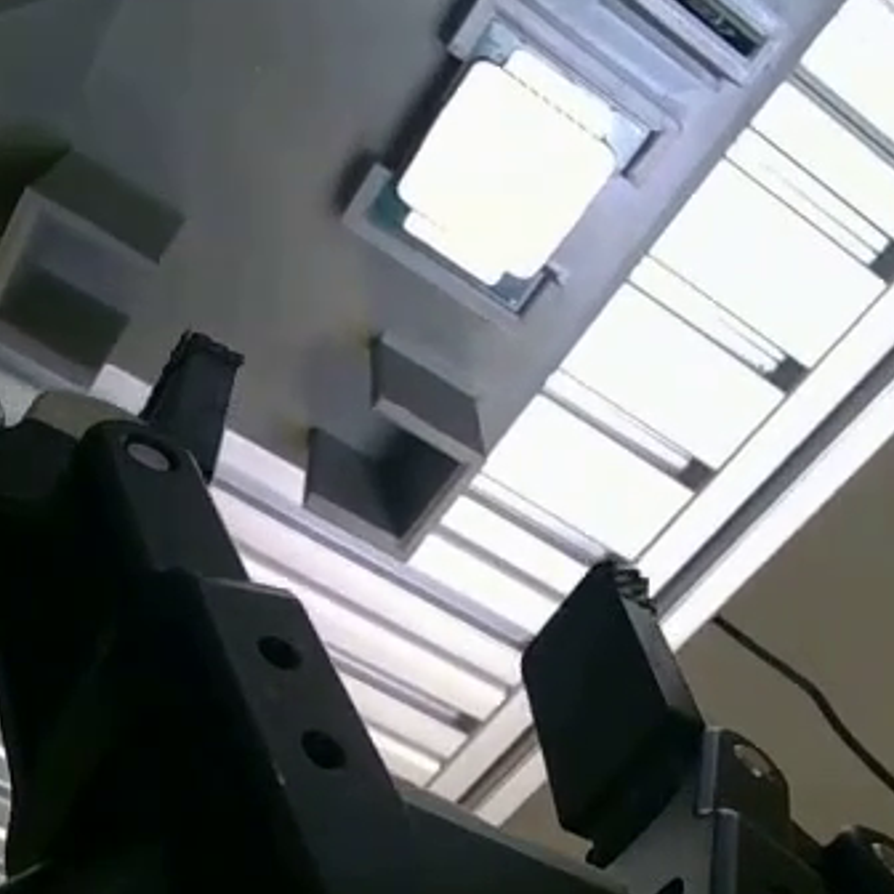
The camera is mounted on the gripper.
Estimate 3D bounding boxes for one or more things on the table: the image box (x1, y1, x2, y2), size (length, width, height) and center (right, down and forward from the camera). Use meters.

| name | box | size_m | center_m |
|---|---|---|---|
| gray plastic bracket | [303, 335, 487, 556] | [0.042, 0.033, 0.043] | [-0.015, -0.003, 0.289] |

